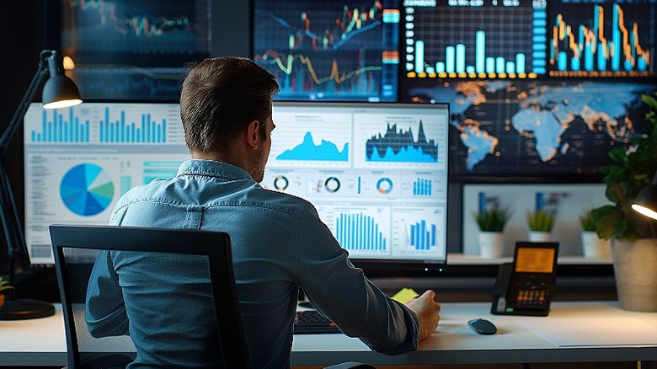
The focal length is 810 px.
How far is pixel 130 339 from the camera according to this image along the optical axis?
138 cm

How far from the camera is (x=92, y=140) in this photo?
2395mm

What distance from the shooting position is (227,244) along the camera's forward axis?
48.6 inches

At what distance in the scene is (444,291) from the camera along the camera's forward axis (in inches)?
111

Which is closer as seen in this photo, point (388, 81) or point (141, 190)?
point (141, 190)

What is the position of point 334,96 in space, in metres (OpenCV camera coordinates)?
(0.02, -0.32, 2.89)

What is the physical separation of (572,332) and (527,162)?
95 centimetres

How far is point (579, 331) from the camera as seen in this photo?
2.11m

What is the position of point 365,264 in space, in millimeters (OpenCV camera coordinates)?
(106, 231, 2342)

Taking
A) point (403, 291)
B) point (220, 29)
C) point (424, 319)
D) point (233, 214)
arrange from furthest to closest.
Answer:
point (220, 29) → point (403, 291) → point (424, 319) → point (233, 214)

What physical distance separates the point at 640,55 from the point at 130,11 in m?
1.97

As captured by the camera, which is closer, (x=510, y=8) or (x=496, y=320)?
(x=496, y=320)

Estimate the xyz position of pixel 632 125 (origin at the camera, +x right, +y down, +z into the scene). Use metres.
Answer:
(1.10, -0.21, 2.92)

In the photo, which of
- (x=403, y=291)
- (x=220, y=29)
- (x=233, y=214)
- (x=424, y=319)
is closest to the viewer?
(x=233, y=214)

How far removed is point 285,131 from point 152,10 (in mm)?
1241

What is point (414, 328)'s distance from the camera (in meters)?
1.78

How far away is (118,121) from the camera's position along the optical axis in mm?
2383

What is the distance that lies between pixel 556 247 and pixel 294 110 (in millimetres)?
876

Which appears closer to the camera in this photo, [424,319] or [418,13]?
[424,319]

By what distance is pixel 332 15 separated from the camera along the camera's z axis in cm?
288

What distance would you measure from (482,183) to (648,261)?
0.65m

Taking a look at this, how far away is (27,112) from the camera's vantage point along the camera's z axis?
2396 mm

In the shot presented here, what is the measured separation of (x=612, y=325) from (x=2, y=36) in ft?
7.15
